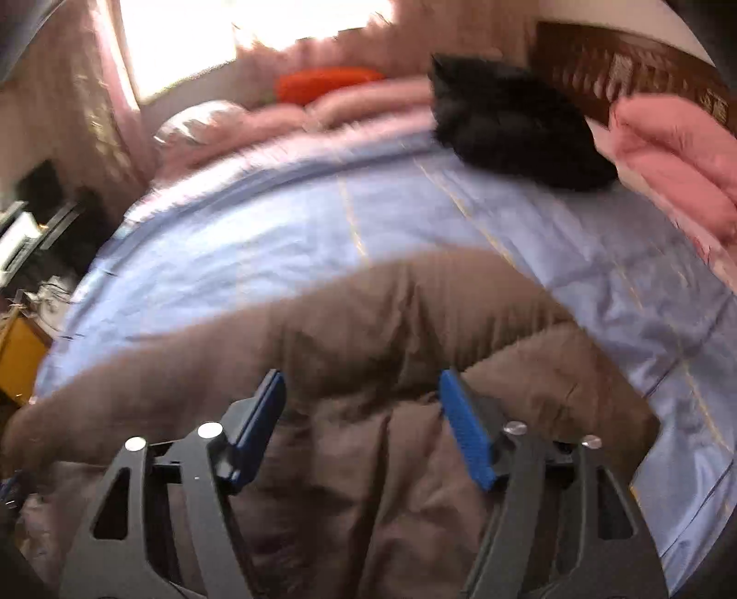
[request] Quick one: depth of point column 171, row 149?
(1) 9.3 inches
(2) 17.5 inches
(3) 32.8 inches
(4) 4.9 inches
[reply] 3
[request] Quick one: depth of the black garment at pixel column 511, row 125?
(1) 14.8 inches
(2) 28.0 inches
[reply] 1
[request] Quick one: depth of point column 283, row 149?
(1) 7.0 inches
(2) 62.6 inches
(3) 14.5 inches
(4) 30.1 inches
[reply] 4
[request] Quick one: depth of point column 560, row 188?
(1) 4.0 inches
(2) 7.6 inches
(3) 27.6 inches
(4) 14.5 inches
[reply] 4
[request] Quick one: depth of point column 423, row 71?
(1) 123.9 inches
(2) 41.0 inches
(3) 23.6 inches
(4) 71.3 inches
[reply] 2
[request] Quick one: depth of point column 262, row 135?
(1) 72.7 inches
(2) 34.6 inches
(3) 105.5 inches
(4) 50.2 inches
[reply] 2
